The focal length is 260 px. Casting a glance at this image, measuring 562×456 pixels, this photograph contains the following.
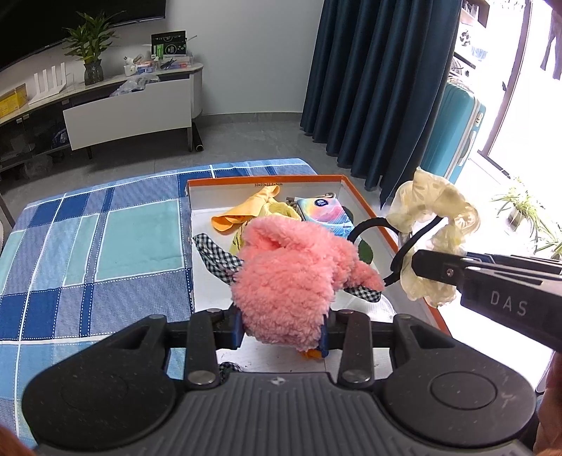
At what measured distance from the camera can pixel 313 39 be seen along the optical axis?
1267mm

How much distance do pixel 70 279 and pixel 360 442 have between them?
338mm

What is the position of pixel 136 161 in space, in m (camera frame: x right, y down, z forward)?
(-0.723, -0.393, 1.138)

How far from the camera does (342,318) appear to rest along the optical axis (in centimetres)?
10.5

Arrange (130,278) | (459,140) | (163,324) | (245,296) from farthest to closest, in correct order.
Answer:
1. (459,140)
2. (130,278)
3. (245,296)
4. (163,324)

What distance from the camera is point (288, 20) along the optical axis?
1.14m

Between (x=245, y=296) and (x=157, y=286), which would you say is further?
(x=157, y=286)

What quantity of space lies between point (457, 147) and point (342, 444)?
139.4 cm

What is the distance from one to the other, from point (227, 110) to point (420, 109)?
116.6cm

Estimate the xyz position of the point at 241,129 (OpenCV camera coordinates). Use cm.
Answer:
(-23.7, -67.2, 149.5)

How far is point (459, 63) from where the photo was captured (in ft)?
3.83

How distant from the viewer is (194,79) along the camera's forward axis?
959 millimetres

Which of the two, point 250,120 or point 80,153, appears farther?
point 250,120

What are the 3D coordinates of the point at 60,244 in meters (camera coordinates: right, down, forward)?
(-0.308, 0.007, 0.273)

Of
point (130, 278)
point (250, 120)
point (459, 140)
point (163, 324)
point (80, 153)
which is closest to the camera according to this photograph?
point (163, 324)

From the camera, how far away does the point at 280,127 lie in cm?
159.1

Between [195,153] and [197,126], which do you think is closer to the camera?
[195,153]

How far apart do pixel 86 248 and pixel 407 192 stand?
36.4 cm

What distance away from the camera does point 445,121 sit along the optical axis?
967 mm

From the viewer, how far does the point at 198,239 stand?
0.463ft

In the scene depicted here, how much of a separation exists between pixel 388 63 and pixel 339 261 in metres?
1.10

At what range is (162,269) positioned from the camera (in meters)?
0.28

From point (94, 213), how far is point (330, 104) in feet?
4.38
